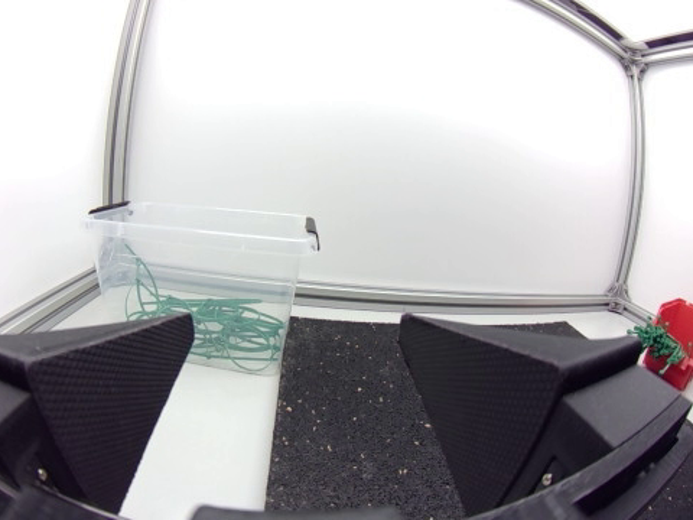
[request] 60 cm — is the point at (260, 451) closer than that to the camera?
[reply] Yes.
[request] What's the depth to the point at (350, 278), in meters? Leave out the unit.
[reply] 0.658
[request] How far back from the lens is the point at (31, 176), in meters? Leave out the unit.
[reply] 0.286
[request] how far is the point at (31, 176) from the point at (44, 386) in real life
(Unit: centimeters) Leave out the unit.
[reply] 48.0
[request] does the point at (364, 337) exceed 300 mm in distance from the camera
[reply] Yes.
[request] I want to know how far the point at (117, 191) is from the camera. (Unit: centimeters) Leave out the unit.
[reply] 50.9
